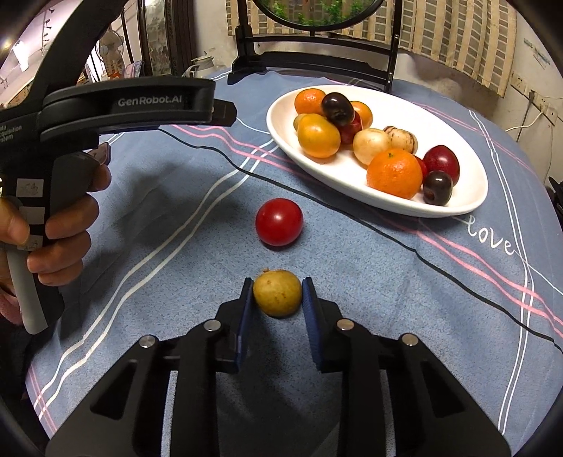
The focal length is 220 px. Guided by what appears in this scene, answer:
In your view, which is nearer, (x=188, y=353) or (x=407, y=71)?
(x=188, y=353)

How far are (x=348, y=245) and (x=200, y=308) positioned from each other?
0.11 metres

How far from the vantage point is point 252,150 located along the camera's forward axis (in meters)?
0.21

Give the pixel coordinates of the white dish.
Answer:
(352, 176)

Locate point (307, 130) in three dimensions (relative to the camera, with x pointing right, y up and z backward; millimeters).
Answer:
(24, 83, -168)

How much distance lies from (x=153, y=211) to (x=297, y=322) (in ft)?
0.50

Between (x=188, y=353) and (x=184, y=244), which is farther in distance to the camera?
(x=184, y=244)

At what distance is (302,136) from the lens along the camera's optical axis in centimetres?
17.2

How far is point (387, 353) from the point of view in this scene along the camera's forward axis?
6.5cm

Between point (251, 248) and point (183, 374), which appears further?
point (251, 248)

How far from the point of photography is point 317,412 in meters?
0.08

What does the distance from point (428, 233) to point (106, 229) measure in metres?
0.28

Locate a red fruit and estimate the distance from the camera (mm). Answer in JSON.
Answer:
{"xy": [279, 221], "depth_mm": 132}

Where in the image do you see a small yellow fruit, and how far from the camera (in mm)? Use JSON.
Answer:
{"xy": [277, 293], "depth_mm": 106}

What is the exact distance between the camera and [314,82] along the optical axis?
0.36 meters

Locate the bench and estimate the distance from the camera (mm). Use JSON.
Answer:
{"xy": [387, 288], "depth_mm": 122}

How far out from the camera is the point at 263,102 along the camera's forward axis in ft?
0.97

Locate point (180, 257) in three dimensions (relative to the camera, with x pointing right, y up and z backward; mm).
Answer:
(-71, -21, -145)

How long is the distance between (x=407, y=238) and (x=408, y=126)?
196mm

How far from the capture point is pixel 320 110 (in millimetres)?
202

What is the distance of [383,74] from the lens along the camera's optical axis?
308 mm
